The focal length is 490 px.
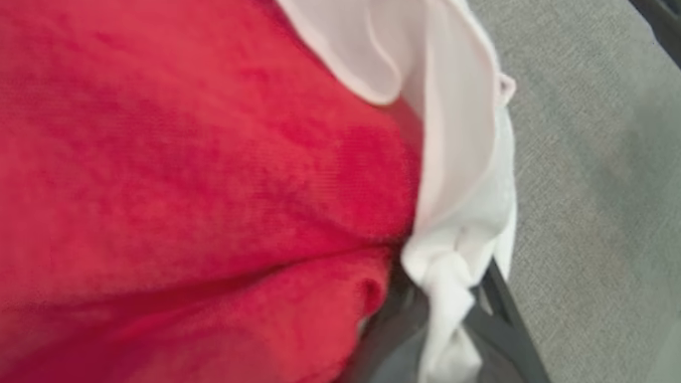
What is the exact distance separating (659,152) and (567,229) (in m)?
0.098

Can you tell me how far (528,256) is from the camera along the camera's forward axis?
0.607ft

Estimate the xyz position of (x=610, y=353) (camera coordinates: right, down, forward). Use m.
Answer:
(0.122, 0.074, 0.198)

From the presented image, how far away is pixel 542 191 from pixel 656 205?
0.295ft

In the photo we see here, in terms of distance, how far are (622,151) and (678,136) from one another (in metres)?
0.060

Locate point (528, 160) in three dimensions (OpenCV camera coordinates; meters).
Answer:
(0.079, -0.014, 0.197)

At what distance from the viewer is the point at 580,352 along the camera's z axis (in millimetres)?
189

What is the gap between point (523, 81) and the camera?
0.691 ft

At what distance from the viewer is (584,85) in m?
0.229

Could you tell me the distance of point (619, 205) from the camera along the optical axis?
0.717 ft

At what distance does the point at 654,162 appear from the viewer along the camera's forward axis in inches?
9.42

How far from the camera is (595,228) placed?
8.15 inches

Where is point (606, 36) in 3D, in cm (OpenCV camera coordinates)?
(14.5, -8.6, 24.9)

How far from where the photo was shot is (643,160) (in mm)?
235

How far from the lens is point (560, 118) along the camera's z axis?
0.214m
